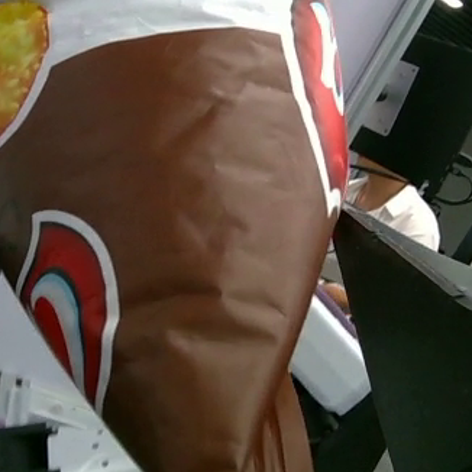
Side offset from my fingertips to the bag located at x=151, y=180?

For the bag located at x=151, y=180: 0.3 cm to the left.

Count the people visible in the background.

There is one person partly visible in the background.

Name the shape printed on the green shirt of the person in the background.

The shirt is white, and no printed shape is visible on it.

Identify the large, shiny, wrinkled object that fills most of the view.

It is a bag that looks like snack packaging.

